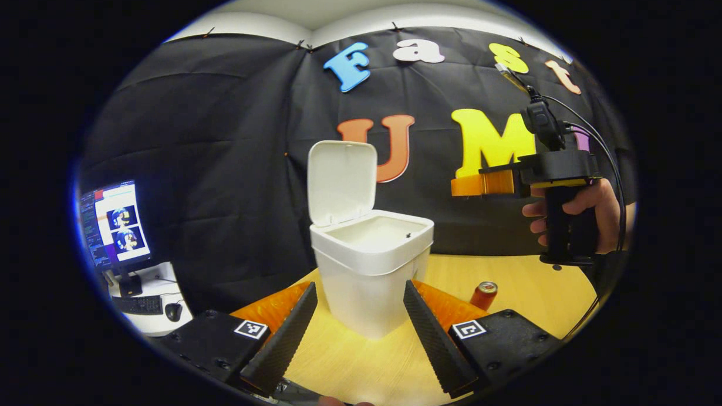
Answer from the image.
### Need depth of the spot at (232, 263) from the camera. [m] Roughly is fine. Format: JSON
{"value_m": 0.68}

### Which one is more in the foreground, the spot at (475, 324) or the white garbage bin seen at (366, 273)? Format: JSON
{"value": "spot at (475, 324)"}

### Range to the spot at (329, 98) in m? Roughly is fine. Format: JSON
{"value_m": 0.74}

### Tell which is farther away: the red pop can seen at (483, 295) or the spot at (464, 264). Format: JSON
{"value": "spot at (464, 264)"}

